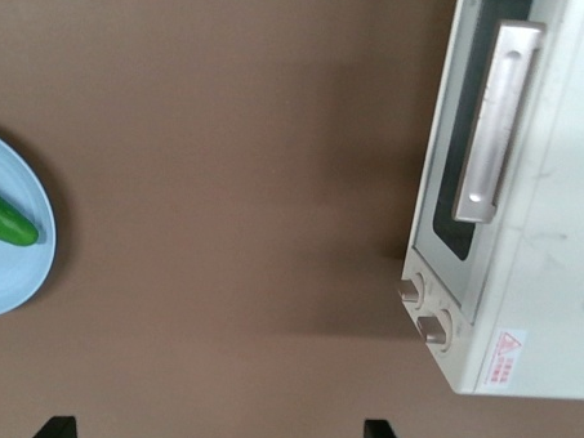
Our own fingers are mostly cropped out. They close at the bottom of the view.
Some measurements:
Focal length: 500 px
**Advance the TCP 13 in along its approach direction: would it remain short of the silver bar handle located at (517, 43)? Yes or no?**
No

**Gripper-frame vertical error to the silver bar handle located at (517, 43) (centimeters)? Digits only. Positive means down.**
-16.3

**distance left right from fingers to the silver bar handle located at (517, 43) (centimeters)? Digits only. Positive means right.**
17.1

